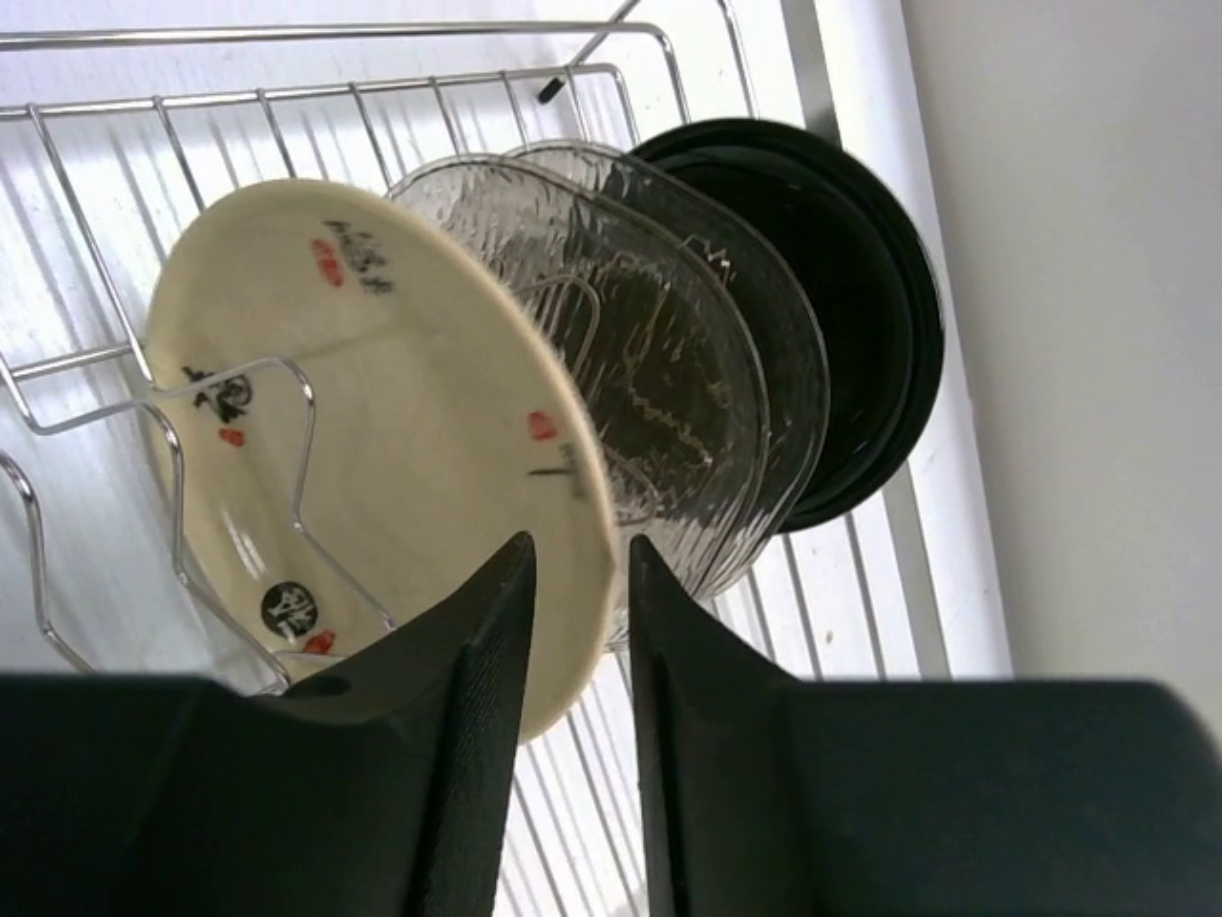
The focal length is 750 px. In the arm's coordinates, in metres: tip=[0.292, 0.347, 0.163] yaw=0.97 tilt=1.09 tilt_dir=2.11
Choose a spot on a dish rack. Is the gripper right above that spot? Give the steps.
Dish rack: pixel (83, 262)
Spot straight below the gripper: (579, 553)
Offset right in the image ≈ -0.076 m
Offset up in the image ≈ 0.080 m
Image right, in the arm's axes = (cos(yaw), sin(yaw)) = (cos(0.97), sin(0.97)) = (0.565, 0.825)
Image up, in the arm's axes = (-sin(yaw), cos(yaw)) = (-0.825, 0.565)
Move = offset right × image right + offset up × image up = -0.076 × (0.565, 0.825) + 0.080 × (-0.825, 0.565) = (-0.109, -0.017) m
Goal = tip + move = (0.292, 0.347) + (-0.109, -0.017) = (0.183, 0.330) m
Distance to move = √((-0.109)² + (-0.017)²) = 0.110 m
Lined up (within 0.02 m)? 0.110 ≥ 0.02, so no
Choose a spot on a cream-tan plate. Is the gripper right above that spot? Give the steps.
Cream-tan plate: pixel (455, 444)
Spot straight below the gripper: (579, 553)
Offset right in the image ≈ -0.014 m
Offset up in the image ≈ 0.023 m
Image right, in the arm's axes = (cos(yaw), sin(yaw)) = (cos(0.97), sin(0.97)) = (0.565, 0.825)
Image up, in the arm's axes = (-sin(yaw), cos(yaw)) = (-0.825, 0.565)
Move = offset right × image right + offset up × image up = -0.014 × (0.565, 0.825) + 0.023 × (-0.825, 0.565) = (-0.027, 0.001) m
Goal = tip + move = (0.292, 0.347) + (-0.027, 0.001) = (0.265, 0.348) m
Distance to move = √((-0.027)² + 0.001²) = 0.027 m
Lined up (within 0.02 m)? 0.027 ≥ 0.02, so no
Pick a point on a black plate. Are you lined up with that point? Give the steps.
Black plate: pixel (833, 220)
Spot straight below the gripper: (579, 553)
Offset right in the image ≈ 0.114 m
Offset up in the image ≈ 0.101 m
Image right, in the arm's axes = (cos(yaw), sin(yaw)) = (cos(0.97), sin(0.97)) = (0.565, 0.825)
Image up, in the arm's axes = (-sin(yaw), cos(yaw)) = (-0.825, 0.565)
Move = offset right × image right + offset up × image up = 0.114 × (0.565, 0.825) + 0.101 × (-0.825, 0.565) = (-0.019, 0.151) m
Goal = tip + move = (0.292, 0.347) + (-0.019, 0.151) = (0.273, 0.498) m
Distance to move = √((-0.019)² + 0.151²) = 0.152 m
Lined up (within 0.02 m)? 0.152 ≥ 0.02, so no
